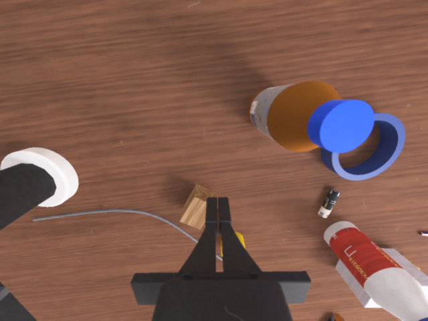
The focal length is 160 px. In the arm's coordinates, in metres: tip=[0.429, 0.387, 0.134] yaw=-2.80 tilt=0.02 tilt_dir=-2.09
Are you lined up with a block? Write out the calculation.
Block: at (196, 206)
Spot straight below the gripper: (215, 167)
Error right in the image ≈ -0.028 m
Error up in the image ≈ -0.045 m
Image right, in the arm's axes = (cos(yaw), sin(yaw)) = (cos(-2.80), sin(-2.80)) = (-0.942, -0.335)
Image up, in the arm's axes = (-sin(yaw), cos(yaw)) = (0.335, -0.942)
Move = error right × image right + error up × image up = -0.028 × (-0.942, -0.335) + (-0.045) × (0.335, -0.942) = (0.011, 0.052) m
Target = tip + move = (0.429, 0.387) + (0.011, 0.052) = (0.440, 0.439) m
Length of the move = √(0.011² + 0.052²) = 0.053 m
Lined up (within 0.02 m)? 0.053 ≥ 0.02, so no
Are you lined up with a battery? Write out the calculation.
Battery: at (329, 202)
Spot straight below the gripper: (215, 167)
Error right in the image ≈ 0.183 m
Error up in the image ≈ -0.063 m
Image right, in the arm's axes = (cos(yaw), sin(yaw)) = (cos(-2.80), sin(-2.80)) = (-0.942, -0.335)
Image up, in the arm's axes = (-sin(yaw), cos(yaw)) = (0.335, -0.942)
Move = error right × image right + error up × image up = 0.183 × (-0.942, -0.335) + (-0.063) × (0.335, -0.942) = (-0.193, -0.002) m
Target = tip + move = (0.429, 0.387) + (-0.193, -0.002) = (0.236, 0.385) m
Length of the move = √((-0.193)² + (-0.002)²) = 0.193 m
Lined up (within 0.02 m)? 0.193 ≥ 0.02, so no
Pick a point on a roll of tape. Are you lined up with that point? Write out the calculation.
Roll of tape: at (378, 157)
Spot straight below the gripper: (215, 167)
Error right in the image ≈ 0.237 m
Error up in the image ≈ 0.013 m
Image right, in the arm's axes = (cos(yaw), sin(yaw)) = (cos(-2.80), sin(-2.80)) = (-0.942, -0.335)
Image up, in the arm's axes = (-sin(yaw), cos(yaw)) = (0.335, -0.942)
Move = error right × image right + error up × image up = 0.237 × (-0.942, -0.335) + 0.013 × (0.335, -0.942) = (-0.219, -0.092) m
Target = tip + move = (0.429, 0.387) + (-0.219, -0.092) = (0.210, 0.295) m
Length of the move = √((-0.219)² + (-0.092)²) = 0.238 m
Lined up (within 0.02 m)? 0.238 ≥ 0.02, so no
